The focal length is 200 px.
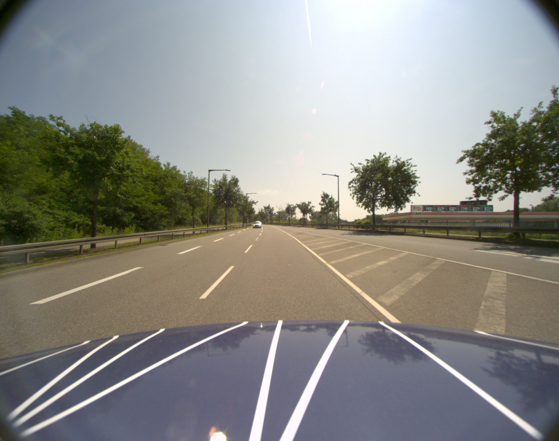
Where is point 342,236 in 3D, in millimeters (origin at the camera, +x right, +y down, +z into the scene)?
(5809, 1319, 18477)

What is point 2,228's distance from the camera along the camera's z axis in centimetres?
990

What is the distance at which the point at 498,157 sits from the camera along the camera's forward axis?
11.0 metres

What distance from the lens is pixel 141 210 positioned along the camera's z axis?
2489cm

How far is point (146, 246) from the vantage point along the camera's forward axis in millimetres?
12906

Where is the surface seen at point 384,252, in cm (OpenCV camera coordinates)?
(504, 143, 954)

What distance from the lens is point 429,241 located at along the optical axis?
13.5m

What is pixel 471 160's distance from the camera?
41.1 ft

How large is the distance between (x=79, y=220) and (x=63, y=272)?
40.3 ft

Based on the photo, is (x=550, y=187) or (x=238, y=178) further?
(x=238, y=178)

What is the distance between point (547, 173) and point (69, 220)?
3109cm

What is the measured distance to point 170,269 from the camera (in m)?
7.39

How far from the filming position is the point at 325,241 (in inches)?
580

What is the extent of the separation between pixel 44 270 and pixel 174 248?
19.2 ft

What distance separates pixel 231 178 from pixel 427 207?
31275mm

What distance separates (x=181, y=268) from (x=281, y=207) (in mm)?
66443

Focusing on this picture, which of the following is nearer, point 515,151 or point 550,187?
point 550,187

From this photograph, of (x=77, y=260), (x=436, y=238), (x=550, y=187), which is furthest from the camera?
(x=436, y=238)

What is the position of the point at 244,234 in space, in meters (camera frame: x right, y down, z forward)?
(-4.37, 1.46, 23.71)

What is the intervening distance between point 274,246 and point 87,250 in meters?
10.4

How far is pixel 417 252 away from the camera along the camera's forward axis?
925 centimetres

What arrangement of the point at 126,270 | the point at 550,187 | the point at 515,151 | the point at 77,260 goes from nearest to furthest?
1. the point at 126,270
2. the point at 77,260
3. the point at 550,187
4. the point at 515,151
